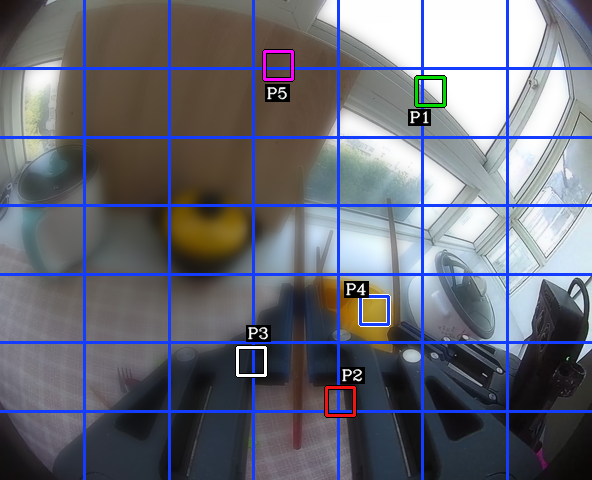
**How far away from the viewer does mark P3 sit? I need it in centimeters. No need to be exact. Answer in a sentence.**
I'd estimate 7 cm.

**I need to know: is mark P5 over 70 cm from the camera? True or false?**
False

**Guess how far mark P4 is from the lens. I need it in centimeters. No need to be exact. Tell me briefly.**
33 cm.

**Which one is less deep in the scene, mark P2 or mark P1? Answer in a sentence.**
Mark P2 is nearer.

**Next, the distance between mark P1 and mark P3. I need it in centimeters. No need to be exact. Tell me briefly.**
About 70 cm.

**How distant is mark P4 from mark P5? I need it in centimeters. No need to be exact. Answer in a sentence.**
My estimate is 42 cm.

